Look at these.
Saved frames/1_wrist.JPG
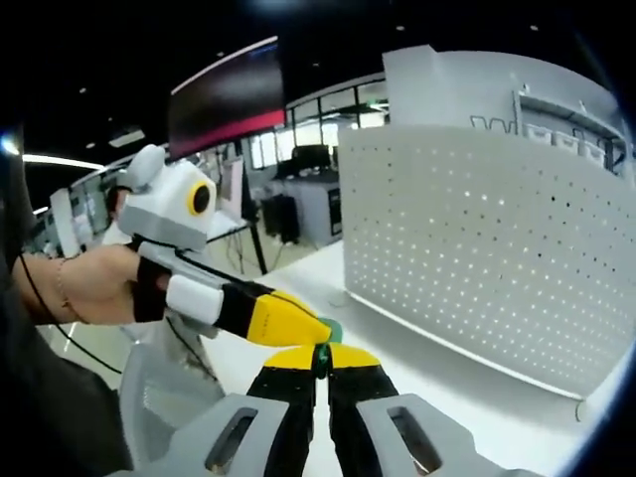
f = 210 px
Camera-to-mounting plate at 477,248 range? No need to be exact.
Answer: 9 inches
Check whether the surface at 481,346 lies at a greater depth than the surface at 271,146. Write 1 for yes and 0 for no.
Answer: 0
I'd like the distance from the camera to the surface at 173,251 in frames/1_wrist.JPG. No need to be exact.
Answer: 5 inches
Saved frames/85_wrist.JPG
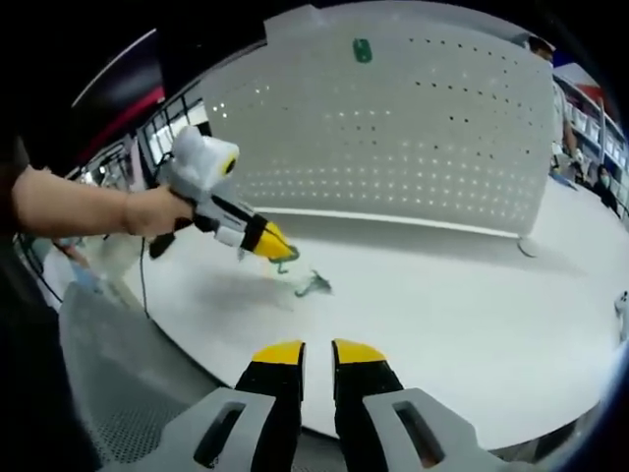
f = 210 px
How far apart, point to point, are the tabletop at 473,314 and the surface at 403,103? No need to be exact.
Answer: 12 inches
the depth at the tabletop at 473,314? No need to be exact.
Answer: 8 inches
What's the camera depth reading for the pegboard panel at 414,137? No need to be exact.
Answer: 11 inches
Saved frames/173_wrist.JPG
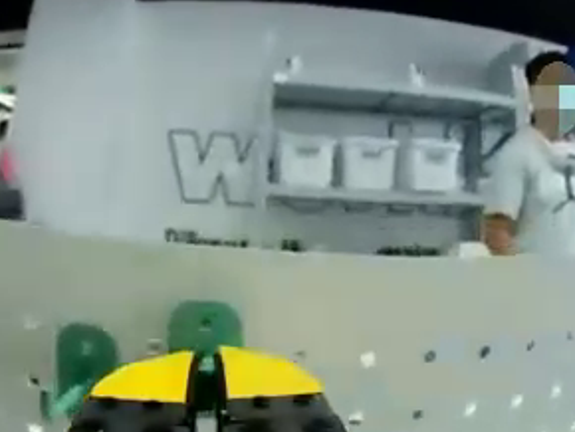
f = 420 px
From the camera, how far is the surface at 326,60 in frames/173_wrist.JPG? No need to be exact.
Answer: 103 inches
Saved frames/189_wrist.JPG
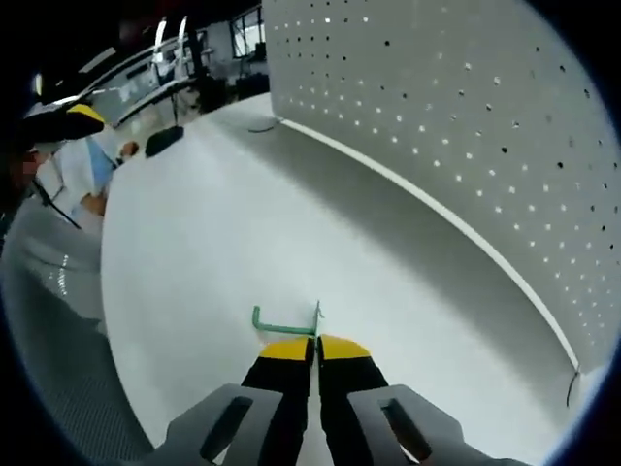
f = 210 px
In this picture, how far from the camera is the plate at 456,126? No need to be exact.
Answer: 5 inches
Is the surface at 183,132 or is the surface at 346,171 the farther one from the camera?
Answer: the surface at 183,132
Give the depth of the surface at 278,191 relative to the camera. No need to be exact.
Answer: 8 inches
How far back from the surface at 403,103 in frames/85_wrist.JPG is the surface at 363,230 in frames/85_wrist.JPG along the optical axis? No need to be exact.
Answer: 5 inches
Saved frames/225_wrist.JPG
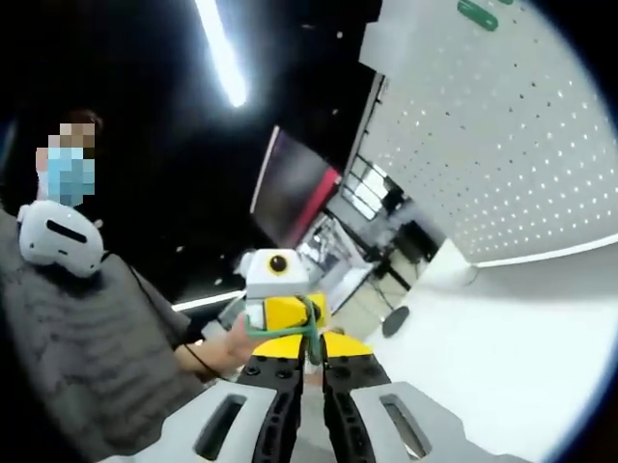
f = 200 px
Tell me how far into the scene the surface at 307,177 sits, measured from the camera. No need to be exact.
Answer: 30 inches
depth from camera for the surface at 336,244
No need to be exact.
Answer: 191 inches
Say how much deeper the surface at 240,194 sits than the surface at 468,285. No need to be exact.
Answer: 112 inches
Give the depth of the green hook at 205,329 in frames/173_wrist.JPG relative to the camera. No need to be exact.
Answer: 5 inches
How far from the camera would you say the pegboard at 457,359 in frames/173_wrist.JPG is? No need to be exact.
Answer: 6 inches
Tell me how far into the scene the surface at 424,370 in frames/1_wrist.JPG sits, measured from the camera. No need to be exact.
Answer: 11 inches
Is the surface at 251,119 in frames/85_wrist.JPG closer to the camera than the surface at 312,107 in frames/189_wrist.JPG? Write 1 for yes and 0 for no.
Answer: 0
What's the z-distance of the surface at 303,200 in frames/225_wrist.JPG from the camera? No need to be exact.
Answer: 33 inches
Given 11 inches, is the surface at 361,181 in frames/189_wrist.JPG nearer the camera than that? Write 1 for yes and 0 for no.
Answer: 1
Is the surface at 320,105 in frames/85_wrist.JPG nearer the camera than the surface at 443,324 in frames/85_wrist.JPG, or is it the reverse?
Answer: the surface at 443,324 in frames/85_wrist.JPG
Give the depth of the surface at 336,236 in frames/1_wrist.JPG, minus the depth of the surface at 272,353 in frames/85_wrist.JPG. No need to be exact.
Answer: 95 inches
